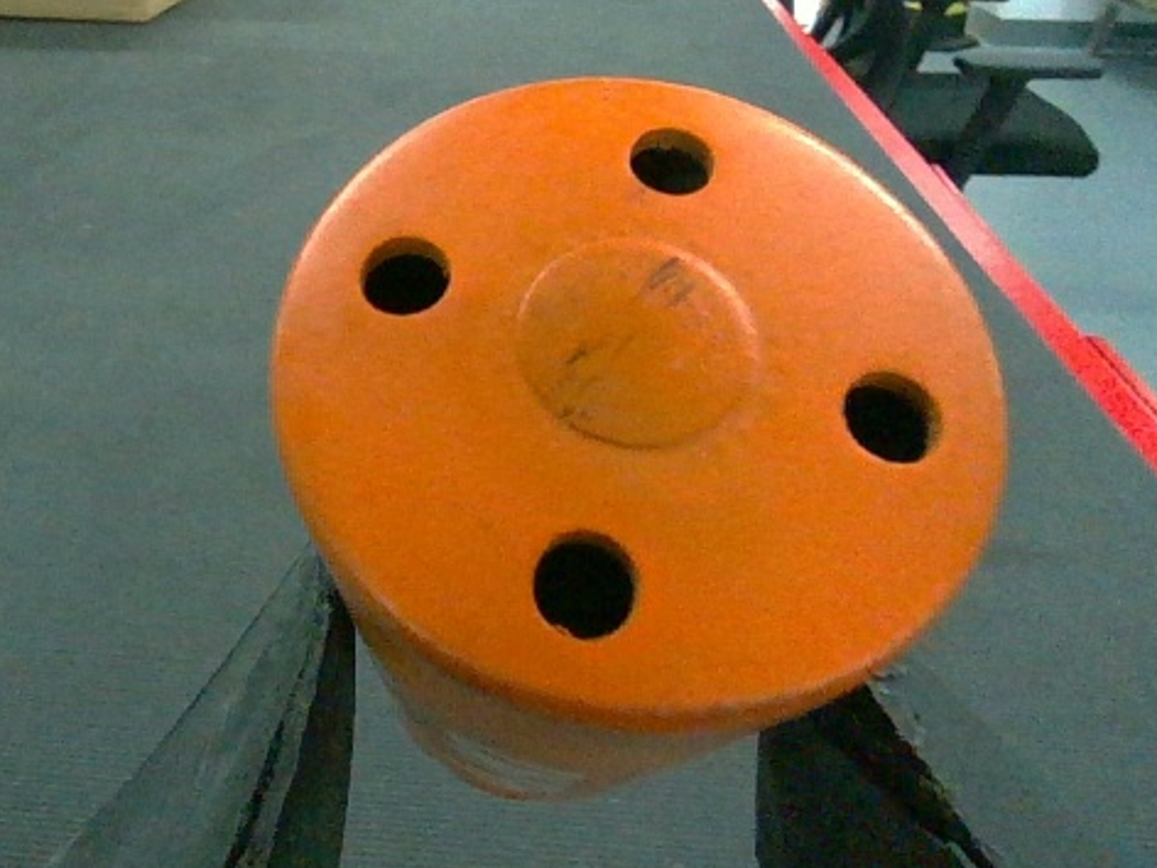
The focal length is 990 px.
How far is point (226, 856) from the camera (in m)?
0.066
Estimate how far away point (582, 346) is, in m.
0.064
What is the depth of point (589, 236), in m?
0.066
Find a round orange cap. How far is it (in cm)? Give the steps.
Position in the image: (643, 435)
Endpoints: (483, 97), (791, 713)
Apparent size = sqrt((791 - 483)**2 + (713 - 97)**2) = 689 px
Real size ~ 4.6 cm
Depth = focal length * real size / apparent size = 990 * 4.6 / 689 = 6.6 cm
